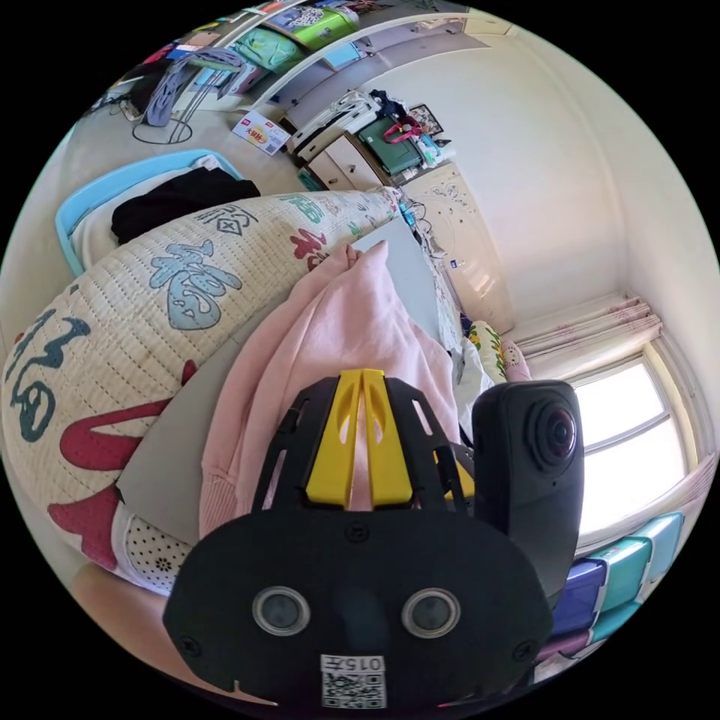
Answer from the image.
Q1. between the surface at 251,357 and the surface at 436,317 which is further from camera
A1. the surface at 436,317

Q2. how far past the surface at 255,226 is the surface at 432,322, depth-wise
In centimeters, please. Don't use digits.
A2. fifty-nine centimetres

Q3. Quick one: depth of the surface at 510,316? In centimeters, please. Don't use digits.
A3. two hundred twenty-four centimetres

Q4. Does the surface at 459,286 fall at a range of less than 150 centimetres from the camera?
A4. no

